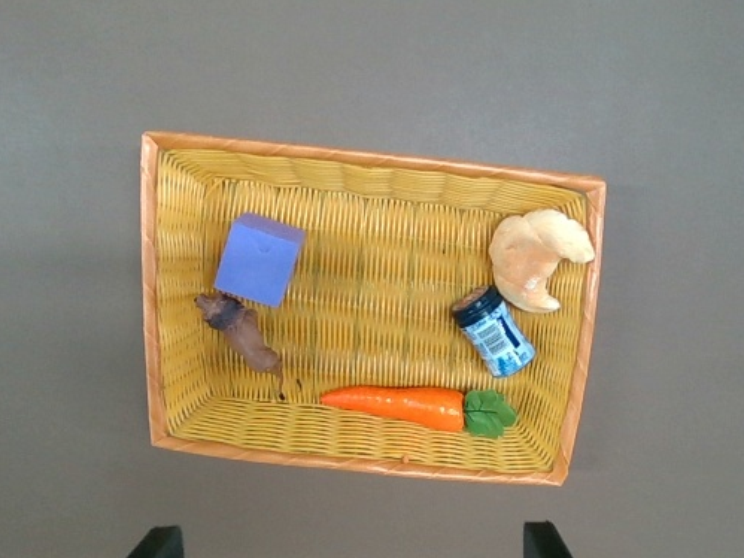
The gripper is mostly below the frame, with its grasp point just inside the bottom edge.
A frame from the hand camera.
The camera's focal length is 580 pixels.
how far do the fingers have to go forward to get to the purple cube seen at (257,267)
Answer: ~0.340 meters.
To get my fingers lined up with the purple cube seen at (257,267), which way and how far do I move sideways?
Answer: Left: 0.103 meters.
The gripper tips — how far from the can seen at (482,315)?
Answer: ~0.374 meters.
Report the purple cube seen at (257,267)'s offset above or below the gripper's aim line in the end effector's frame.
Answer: Up: 0.067 meters.
